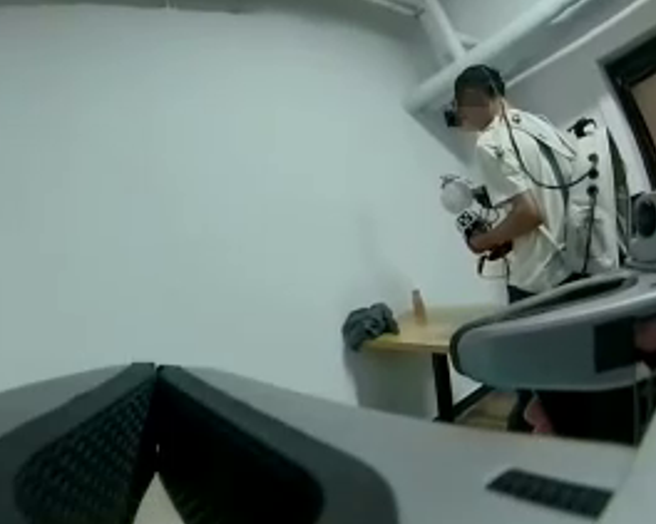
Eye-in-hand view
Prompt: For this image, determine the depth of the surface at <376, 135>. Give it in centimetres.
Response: 240 cm

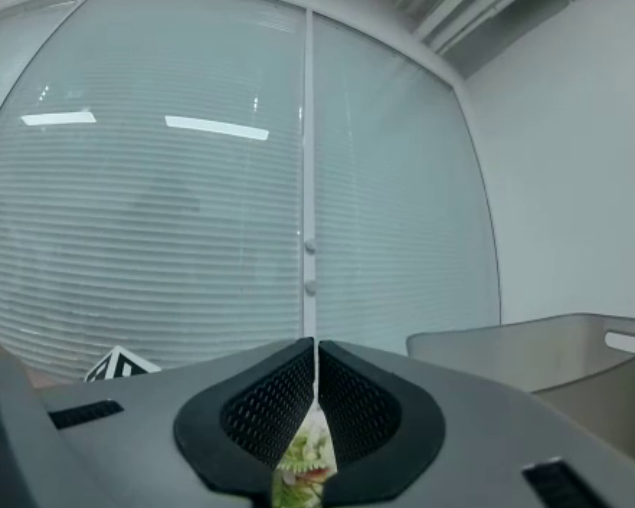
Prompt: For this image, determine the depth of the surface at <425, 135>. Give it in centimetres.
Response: 86 cm

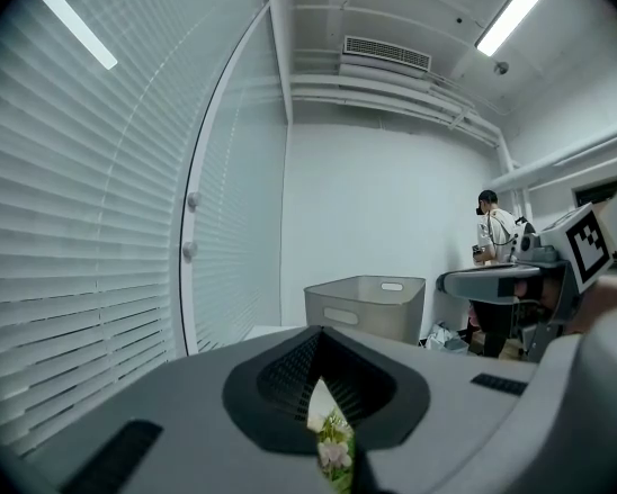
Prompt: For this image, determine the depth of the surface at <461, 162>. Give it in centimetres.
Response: 171 cm

